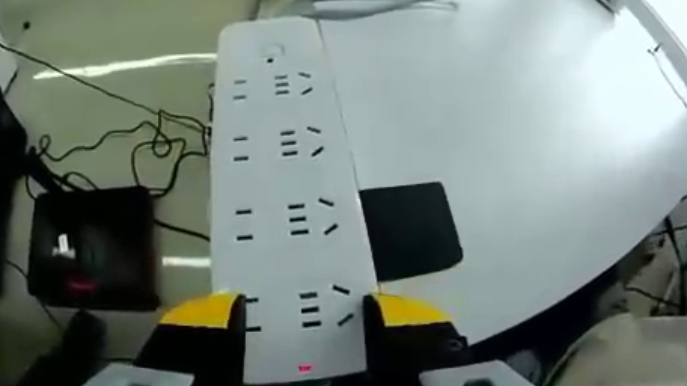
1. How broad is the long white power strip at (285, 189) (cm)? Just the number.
7.2
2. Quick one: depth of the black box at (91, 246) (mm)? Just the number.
750
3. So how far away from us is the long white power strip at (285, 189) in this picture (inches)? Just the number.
6.0
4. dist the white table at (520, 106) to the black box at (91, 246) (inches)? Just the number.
39.9
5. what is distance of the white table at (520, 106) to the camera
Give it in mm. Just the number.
228
